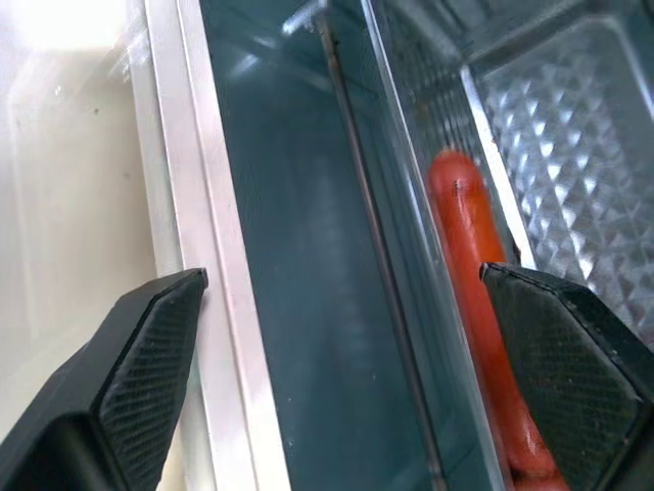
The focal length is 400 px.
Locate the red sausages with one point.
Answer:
[475, 266]

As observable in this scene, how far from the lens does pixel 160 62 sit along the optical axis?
11.9cm

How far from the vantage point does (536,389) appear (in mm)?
79

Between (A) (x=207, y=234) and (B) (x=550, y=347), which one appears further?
(A) (x=207, y=234)

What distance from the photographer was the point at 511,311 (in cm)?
8.9

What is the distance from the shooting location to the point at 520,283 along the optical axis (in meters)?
0.09

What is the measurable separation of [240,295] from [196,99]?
0.06 meters

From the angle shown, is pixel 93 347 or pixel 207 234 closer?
pixel 93 347

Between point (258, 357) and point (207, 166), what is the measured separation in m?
0.05

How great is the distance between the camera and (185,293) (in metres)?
0.09

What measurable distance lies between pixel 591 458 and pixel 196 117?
0.389 ft

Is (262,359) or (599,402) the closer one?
(599,402)

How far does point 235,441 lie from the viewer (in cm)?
9.5

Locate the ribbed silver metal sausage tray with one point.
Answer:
(572, 134)

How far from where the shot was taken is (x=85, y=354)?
2.55 inches

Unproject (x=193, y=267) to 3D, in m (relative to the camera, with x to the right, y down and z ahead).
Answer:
(-0.033, 0.006, 0.104)

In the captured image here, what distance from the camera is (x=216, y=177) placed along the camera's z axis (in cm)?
11.3

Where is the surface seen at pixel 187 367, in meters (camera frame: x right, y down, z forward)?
(-0.030, 0.027, 0.089)

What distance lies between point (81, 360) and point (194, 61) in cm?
9.3
